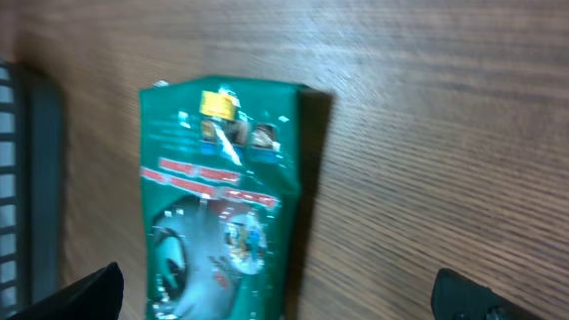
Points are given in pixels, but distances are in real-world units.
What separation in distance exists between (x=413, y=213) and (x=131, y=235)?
0.794 ft

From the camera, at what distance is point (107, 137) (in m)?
0.294

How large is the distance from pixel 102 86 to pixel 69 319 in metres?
0.275

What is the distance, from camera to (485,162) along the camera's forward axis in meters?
0.115

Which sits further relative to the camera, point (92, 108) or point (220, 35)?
point (92, 108)

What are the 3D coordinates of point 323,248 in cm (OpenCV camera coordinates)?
(1.9, 4.3, 15.8)

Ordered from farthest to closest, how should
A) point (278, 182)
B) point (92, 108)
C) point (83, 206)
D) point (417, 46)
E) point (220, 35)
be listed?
point (83, 206) > point (92, 108) > point (220, 35) > point (278, 182) > point (417, 46)

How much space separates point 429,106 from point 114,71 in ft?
0.858

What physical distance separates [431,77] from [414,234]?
0.062 meters

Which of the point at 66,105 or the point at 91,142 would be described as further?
the point at 66,105

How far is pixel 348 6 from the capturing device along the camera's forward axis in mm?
143

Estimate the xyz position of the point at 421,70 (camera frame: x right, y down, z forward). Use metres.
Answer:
(0.053, -0.035, 0.126)

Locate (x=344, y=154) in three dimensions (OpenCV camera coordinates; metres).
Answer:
(0.027, -0.003, 0.148)

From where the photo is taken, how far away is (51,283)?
1.338 ft

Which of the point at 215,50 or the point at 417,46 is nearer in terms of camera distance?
the point at 417,46

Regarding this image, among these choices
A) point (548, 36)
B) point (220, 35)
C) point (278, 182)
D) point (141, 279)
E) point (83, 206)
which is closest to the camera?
point (548, 36)

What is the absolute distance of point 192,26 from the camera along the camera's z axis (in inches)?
8.24

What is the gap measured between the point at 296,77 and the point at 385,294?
4.31 inches

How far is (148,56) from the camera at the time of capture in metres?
0.244

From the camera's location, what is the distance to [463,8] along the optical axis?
0.382 feet

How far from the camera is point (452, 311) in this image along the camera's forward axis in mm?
84

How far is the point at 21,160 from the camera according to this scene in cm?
33.9

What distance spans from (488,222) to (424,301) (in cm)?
4.2
